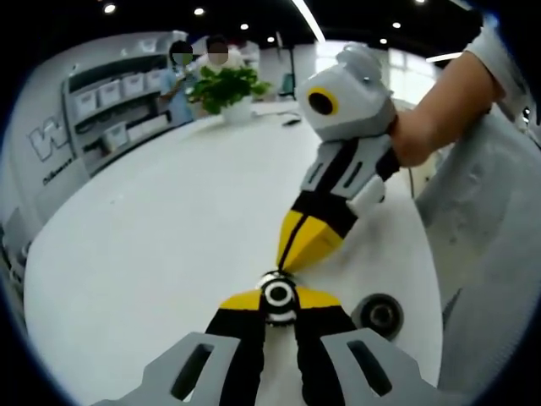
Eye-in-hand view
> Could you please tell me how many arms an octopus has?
Eight arms
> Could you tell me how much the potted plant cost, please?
I'm afraid the photo doesn't show what the plant cost, so I can't tell.
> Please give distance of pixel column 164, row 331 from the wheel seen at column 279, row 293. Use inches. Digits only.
4.4
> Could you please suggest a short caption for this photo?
Two grippers with yellow and black fingers meet around a small round part above a table.
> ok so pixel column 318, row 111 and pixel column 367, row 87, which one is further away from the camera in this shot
pixel column 318, row 111
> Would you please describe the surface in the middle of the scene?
It is a large, smooth white tabletop with a curved-looking edge.
